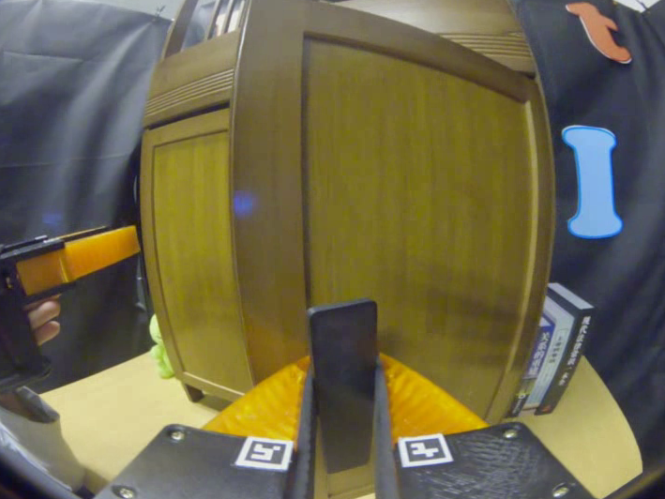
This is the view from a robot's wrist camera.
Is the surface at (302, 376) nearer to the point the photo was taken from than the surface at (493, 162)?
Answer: Yes.
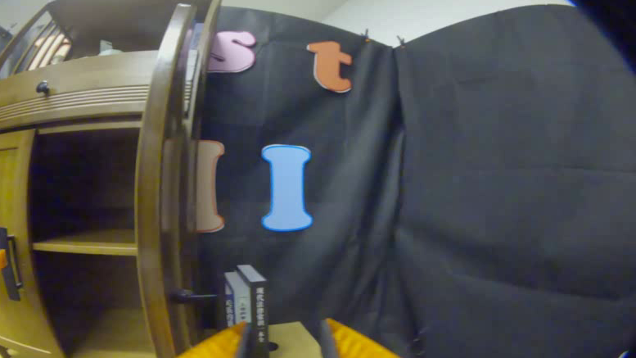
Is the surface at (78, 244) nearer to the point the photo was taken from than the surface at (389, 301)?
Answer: Yes.
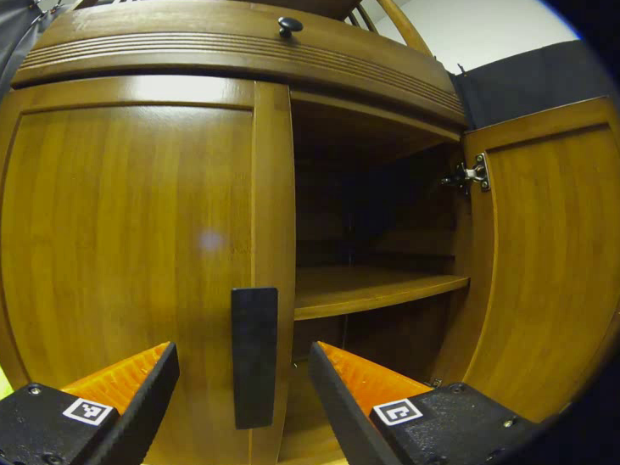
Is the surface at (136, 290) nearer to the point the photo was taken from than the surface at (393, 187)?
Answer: Yes.
